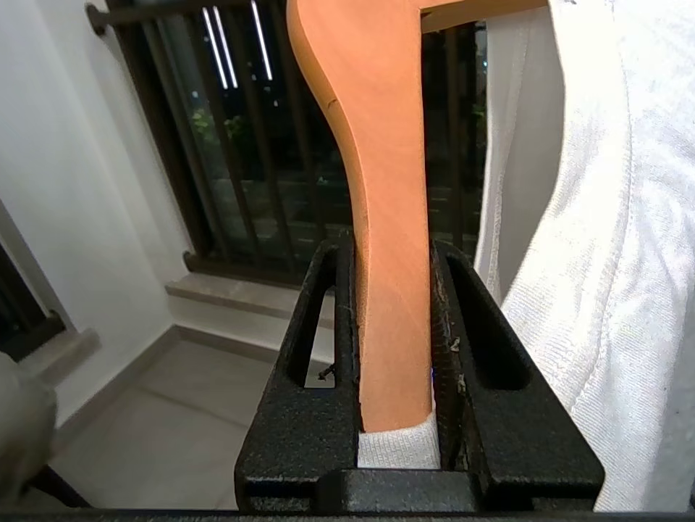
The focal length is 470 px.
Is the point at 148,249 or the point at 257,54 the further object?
the point at 148,249

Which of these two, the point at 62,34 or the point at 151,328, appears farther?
the point at 151,328

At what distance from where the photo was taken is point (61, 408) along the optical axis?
56.44 inches

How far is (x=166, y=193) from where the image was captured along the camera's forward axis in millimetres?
1522

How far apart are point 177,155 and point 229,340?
0.640m

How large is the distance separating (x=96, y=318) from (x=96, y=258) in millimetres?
194

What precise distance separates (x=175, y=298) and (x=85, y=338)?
327 millimetres

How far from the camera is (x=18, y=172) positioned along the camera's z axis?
4.123 feet

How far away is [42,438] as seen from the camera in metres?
0.802

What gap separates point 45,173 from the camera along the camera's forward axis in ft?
4.297

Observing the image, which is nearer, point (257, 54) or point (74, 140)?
point (257, 54)

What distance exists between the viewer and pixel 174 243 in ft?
5.172

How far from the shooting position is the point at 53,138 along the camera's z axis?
1.313 meters

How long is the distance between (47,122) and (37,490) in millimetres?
933

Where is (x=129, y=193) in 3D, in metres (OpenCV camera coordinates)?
(-0.680, -0.211, 1.475)

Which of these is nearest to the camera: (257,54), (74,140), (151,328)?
(257,54)

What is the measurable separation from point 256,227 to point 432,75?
725 millimetres

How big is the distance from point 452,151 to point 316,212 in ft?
1.413

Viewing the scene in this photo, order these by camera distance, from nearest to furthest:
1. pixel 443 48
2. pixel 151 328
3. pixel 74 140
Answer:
pixel 443 48 → pixel 74 140 → pixel 151 328

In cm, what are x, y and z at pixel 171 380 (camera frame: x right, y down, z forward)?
(-60.0, 41.2, 161.6)

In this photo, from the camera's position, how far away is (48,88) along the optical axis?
1.282 meters

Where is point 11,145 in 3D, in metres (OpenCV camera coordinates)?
(-0.877, -0.302, 1.234)

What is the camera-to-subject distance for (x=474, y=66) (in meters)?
0.910
